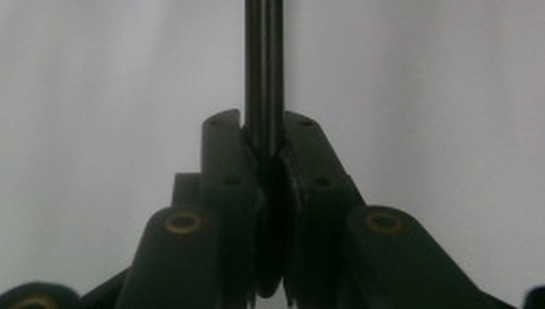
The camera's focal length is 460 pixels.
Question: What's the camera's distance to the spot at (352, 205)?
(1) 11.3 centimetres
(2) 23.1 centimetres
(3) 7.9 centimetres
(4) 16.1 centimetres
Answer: (3) 7.9 centimetres

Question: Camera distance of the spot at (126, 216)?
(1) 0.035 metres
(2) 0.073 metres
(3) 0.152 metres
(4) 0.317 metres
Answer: (3) 0.152 metres

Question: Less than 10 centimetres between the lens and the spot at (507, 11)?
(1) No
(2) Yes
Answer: (1) No

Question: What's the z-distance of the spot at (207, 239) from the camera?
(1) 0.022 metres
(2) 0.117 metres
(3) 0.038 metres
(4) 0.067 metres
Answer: (4) 0.067 metres

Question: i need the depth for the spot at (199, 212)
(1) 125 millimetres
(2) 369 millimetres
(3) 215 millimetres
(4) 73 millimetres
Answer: (4) 73 millimetres

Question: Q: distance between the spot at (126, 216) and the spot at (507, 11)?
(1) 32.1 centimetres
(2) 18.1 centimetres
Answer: (2) 18.1 centimetres

